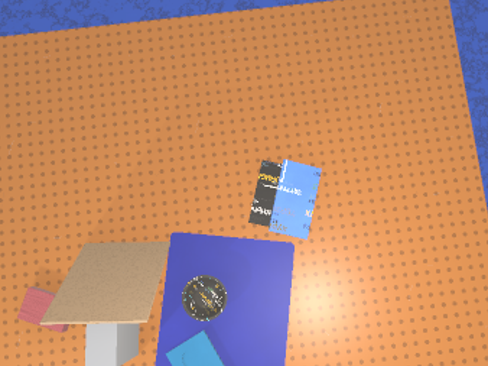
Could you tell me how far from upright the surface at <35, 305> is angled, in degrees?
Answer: Approx. 90 deg
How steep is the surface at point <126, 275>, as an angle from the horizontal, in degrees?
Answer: Approx. 56 deg
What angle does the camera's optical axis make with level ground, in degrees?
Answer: Approx. 80 deg
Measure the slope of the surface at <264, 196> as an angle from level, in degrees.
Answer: Approx. 0 deg
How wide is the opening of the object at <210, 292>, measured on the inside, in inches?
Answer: Approx. 3 in
